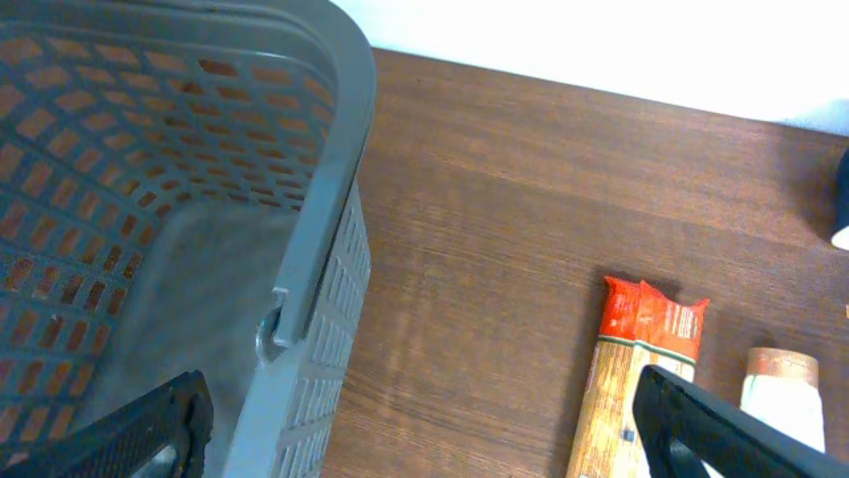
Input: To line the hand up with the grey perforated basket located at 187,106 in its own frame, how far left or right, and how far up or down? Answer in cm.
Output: 17.4 cm left, 2.2 cm up.
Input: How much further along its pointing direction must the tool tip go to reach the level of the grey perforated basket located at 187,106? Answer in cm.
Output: ~25.2 cm.
